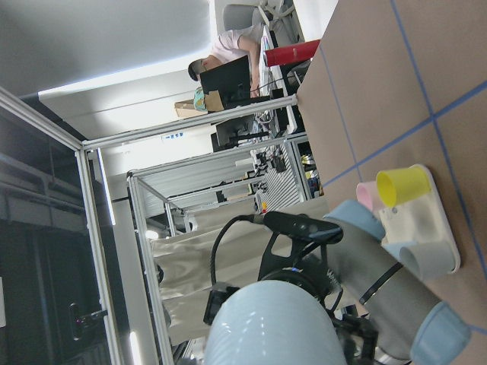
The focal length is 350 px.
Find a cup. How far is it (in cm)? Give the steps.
Position in the image: (399, 185)
Opposite edges: (399, 169), (407, 201)
Apparent span = sqrt((407 - 399)**2 + (201 - 169)**2) = 33 px
Actual span ~ 6.6 cm
Distance from the camera = focal length * actual span / apparent span = 350 * 6.6 / 33 = 70.0 cm
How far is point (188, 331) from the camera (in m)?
1.88
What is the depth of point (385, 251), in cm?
47.6
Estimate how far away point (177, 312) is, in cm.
188.7
